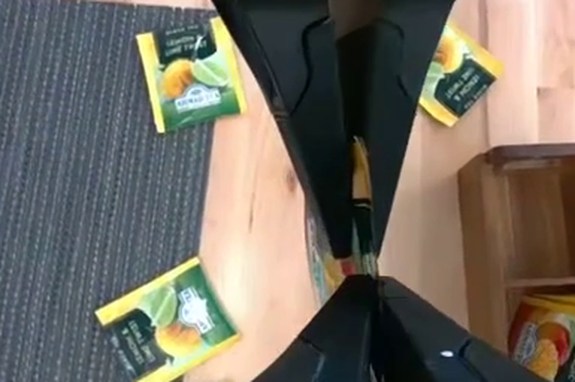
The yellow-edged green tea sachet located at (188, 57) is approximately seven centimetres in width.
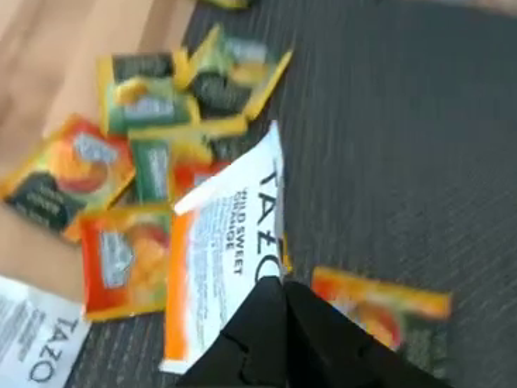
The mango sachet located at (71, 179) is approximately seven centimetres in width.
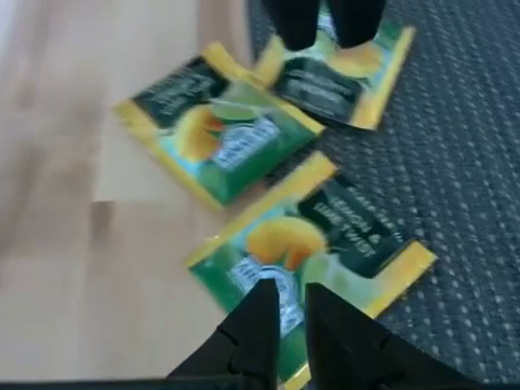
The stray sachet located at (218, 128) is approximately six centimetres in width.
